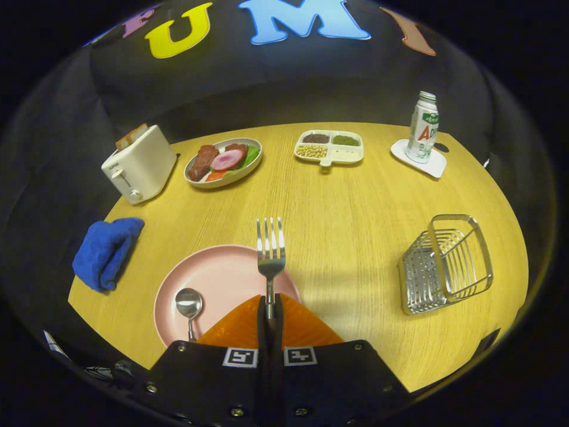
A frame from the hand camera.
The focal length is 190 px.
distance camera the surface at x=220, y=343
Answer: I'd estimate 2.8 inches.
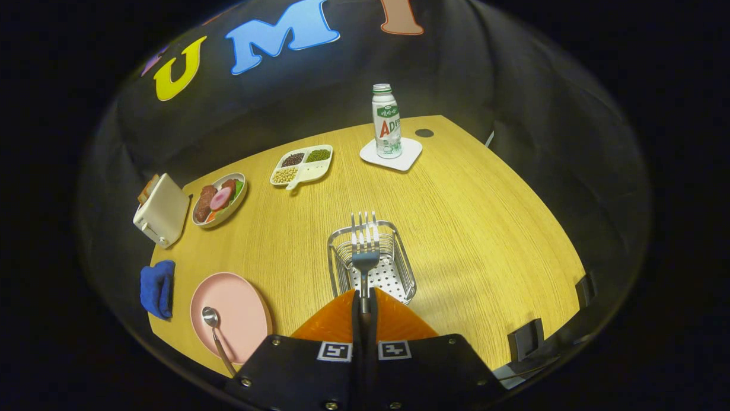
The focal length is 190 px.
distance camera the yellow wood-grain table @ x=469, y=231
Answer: I'd estimate 11.1 inches.
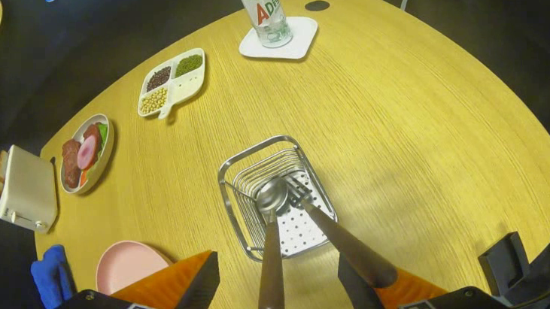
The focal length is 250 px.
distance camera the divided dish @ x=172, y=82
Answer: I'd estimate 17.3 inches.
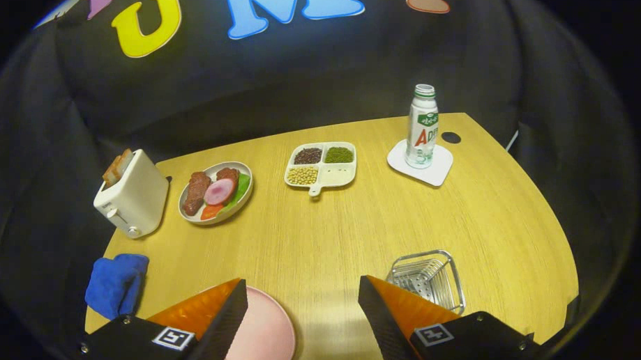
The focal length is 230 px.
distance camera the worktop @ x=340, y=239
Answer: I'd estimate 14.5 inches.
